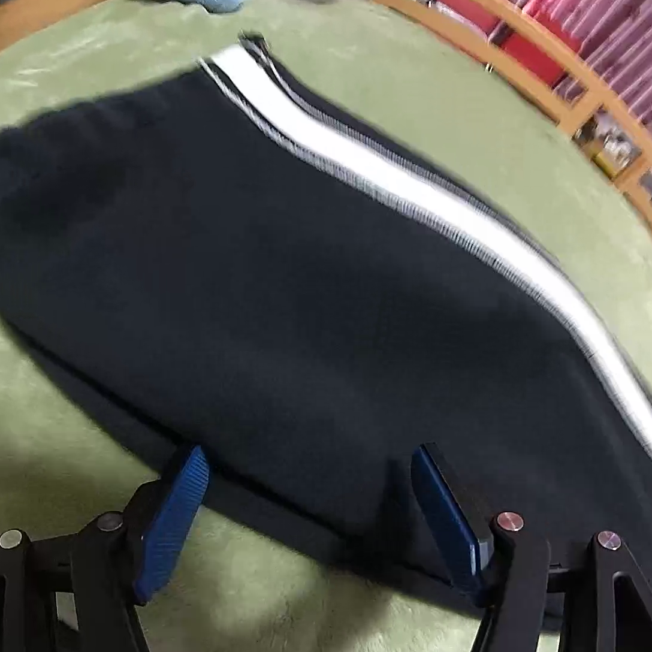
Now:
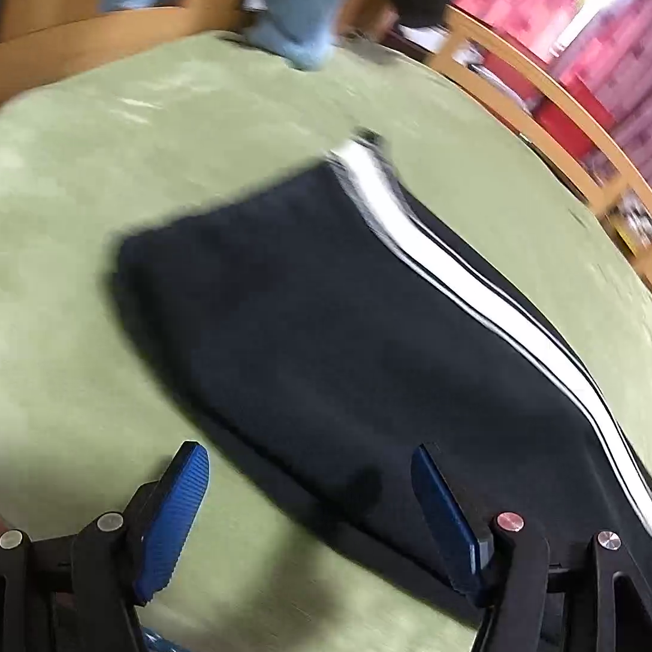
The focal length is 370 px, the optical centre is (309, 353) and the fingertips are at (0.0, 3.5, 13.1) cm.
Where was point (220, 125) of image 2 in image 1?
[115, 71]
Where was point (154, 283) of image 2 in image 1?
[4, 209]
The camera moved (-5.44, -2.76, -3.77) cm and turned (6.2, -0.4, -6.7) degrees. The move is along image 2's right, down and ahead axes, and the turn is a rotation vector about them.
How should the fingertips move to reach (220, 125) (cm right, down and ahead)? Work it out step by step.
Match in image 1: (115, 71)
Lens distortion: too large to triangulate
Depth ≈ 26.0 cm
Right of the camera ≈ -7.4 cm
Down from the camera ≈ -19.0 cm
Offset = (right, down, depth) - fingertips = (-7.4, -19.0, 26.0) - (0.0, 3.5, 13.1) = (-7.4, -22.5, 12.9) cm
Between the fingers? no
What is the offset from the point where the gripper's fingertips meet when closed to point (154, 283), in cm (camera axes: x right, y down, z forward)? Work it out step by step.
Match in image 1: (4, 209)
Lens distortion: too large to triangulate
Depth ≈ 15.0 cm
Right of the camera ≈ -6.8 cm
Down from the camera ≈ -3.0 cm
Offset = (right, down, depth) - fingertips = (-6.8, -3.0, 15.0) - (0.0, 3.5, 13.1) = (-6.8, -6.5, 1.9) cm
Between the fingers? no
